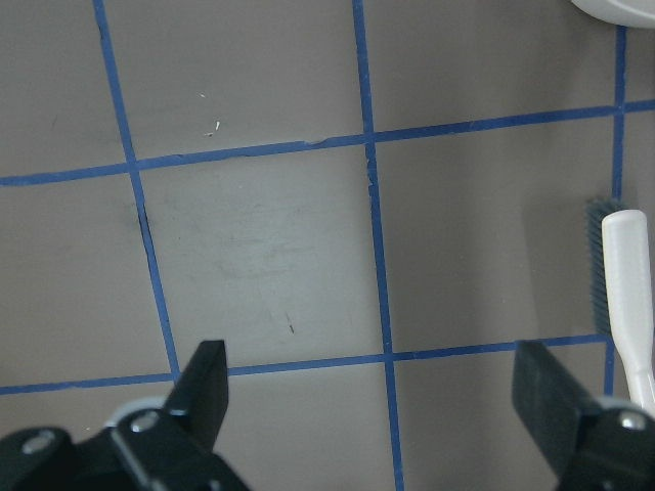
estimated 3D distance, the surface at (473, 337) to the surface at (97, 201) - 41 cm
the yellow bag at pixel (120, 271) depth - Not in this picture
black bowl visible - No
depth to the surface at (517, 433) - 51 cm
